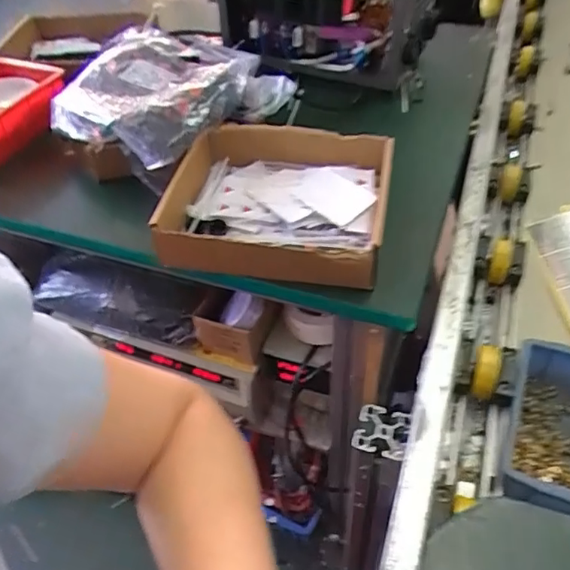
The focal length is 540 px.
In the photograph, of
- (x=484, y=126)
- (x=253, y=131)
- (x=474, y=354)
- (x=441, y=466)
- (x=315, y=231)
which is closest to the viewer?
(x=441, y=466)

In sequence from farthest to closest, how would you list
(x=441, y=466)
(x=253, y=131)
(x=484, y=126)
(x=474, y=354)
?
(x=484, y=126) → (x=253, y=131) → (x=474, y=354) → (x=441, y=466)

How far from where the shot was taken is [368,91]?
2.343 feet

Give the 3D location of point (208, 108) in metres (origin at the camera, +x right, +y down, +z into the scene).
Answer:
(-0.084, -0.194, 0.594)

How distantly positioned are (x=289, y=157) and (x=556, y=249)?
1.080 feet

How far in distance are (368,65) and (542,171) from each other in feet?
0.948

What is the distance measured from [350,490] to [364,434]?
18.40 inches

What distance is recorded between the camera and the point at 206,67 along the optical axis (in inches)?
26.71

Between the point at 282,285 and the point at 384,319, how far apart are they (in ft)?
0.333

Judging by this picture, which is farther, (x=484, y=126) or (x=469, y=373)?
(x=484, y=126)

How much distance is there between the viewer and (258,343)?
2.398 ft

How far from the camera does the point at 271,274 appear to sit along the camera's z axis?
509 millimetres

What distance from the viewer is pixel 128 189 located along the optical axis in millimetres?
646

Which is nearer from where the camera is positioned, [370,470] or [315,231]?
[370,470]

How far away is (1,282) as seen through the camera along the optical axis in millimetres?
218

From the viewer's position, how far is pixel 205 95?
2.047 ft

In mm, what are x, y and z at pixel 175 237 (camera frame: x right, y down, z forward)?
(-102, -44, 502)

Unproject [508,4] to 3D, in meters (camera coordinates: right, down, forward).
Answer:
(0.386, -0.485, 0.934)

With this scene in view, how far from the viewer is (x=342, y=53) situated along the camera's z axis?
29.74 inches

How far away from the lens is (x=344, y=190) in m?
0.574

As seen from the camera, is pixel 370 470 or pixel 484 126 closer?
pixel 370 470

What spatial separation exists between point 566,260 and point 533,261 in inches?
1.77

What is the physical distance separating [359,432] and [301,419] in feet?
1.261
